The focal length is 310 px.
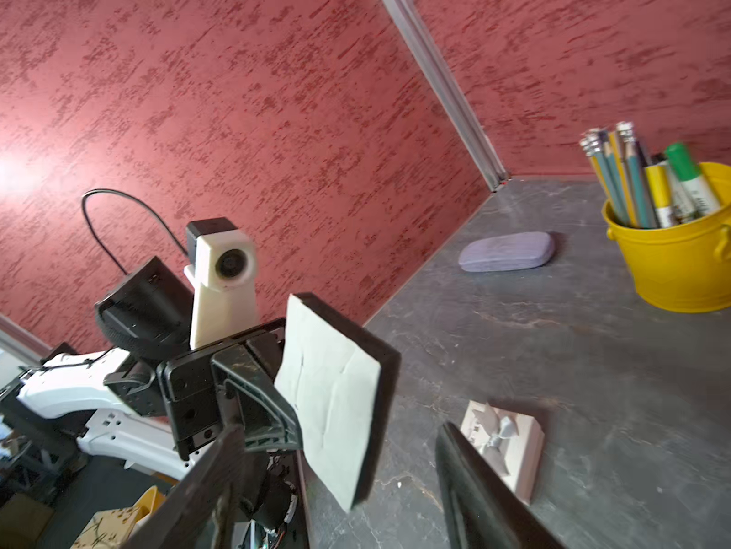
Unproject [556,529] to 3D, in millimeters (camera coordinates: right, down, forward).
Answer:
(174, 219, 309)

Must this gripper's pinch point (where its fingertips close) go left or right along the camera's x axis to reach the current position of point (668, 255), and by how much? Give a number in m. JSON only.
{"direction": "right", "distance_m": 0.298}

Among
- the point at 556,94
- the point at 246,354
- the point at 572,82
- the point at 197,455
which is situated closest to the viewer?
the point at 246,354

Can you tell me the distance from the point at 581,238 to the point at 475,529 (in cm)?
54.3

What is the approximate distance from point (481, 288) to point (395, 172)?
1.091 ft

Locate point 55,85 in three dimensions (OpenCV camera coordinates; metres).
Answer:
(-0.553, -0.314, 0.488)

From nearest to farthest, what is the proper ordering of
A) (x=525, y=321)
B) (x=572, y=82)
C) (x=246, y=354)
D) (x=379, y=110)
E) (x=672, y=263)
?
1. (x=246, y=354)
2. (x=672, y=263)
3. (x=525, y=321)
4. (x=572, y=82)
5. (x=379, y=110)

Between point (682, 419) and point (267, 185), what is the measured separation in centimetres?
68.0

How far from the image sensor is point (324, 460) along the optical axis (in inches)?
5.60

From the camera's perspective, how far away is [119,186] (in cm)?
55.9

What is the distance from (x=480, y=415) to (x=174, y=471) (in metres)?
0.417

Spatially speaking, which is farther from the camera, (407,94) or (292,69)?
(407,94)

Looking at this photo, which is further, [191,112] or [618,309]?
[191,112]

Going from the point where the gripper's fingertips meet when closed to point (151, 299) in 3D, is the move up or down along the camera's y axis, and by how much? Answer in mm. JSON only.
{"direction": "up", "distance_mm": 30}

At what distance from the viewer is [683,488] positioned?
281 millimetres

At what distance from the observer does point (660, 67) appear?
41.9cm

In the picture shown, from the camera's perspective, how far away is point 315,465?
14.7 centimetres

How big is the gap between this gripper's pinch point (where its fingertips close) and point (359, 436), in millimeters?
32

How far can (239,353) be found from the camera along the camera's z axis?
0.643ft

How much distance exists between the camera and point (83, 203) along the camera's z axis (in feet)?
1.746

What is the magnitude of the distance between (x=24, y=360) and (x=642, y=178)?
1.022m

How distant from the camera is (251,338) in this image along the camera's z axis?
0.696 feet

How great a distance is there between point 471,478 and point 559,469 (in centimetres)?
34.0

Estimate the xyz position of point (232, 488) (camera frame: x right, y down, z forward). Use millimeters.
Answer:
(-38, 57, 86)

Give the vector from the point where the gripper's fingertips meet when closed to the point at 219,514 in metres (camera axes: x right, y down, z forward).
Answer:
(-0.030, 0.010, -0.016)

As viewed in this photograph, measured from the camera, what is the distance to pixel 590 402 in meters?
0.360

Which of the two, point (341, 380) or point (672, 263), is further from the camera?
point (672, 263)
